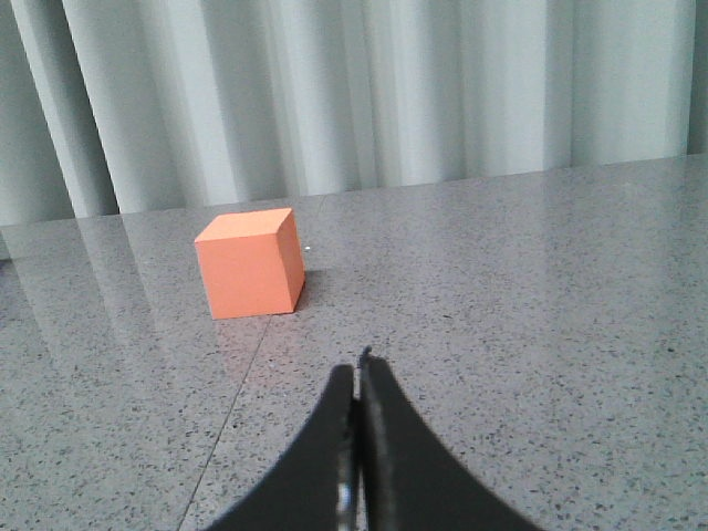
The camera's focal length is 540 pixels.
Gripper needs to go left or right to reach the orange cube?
left
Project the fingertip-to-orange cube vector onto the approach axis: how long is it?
around 257 mm
